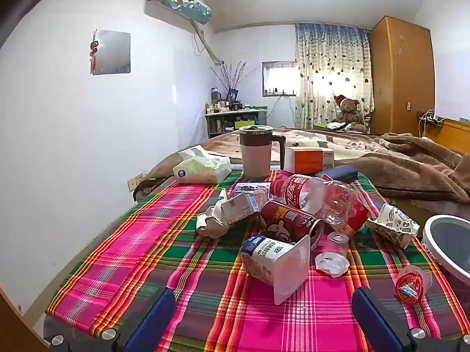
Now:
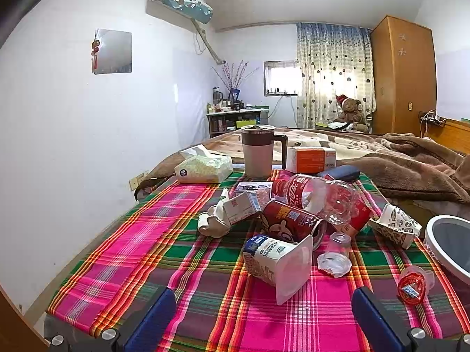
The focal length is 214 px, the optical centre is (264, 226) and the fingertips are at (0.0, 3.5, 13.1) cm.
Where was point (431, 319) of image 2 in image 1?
[429, 318]
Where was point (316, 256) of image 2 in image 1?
[313, 256]
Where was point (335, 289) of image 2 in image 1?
[333, 288]
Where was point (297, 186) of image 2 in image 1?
[295, 186]
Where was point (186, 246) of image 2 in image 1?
[185, 246]
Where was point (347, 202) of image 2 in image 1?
[345, 202]
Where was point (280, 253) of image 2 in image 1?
[278, 253]
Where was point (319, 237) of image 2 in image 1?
[317, 237]
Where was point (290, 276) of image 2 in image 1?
[288, 276]
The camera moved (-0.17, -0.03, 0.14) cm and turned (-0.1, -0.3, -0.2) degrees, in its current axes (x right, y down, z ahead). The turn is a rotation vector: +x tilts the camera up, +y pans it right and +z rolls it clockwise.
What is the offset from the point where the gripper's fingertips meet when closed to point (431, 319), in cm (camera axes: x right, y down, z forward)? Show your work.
In image 1: (429, 318)
Lens distortion: too large to triangulate
Depth: about 16.7 cm
Right of the camera: about 18.6 cm
Down from the camera: about 10.3 cm
From the fingertips = (right, down, depth) - fingertips = (18.6, 10.3, 16.7) - (0.0, 3.5, 13.1) = (18.6, 6.8, 3.6) cm
Between the fingers? no
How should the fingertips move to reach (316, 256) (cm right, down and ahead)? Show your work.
In image 1: (313, 256)
Lens distortion: small
With the camera's turn undone = (313, 256) rotated by (0.1, 0.3, 0.2) degrees = (314, 256)
Shift in x = 314 - 316 = -2 px, too small to triangulate
Depth: about 28.0 cm
Right of the camera = (x - centre x) * depth / focal length = (316 - 264) * 28.0 / 214 = 6.8 cm
Down from the camera = (y - centre y) * depth / focal length = (256 - 226) * 28.0 / 214 = 3.9 cm
From the fingertips = (right, down, depth) - fingertips = (6.8, 3.9, 28.0) - (0.0, 3.5, 13.1) = (6.8, 0.4, 14.9) cm
Between the fingers? no
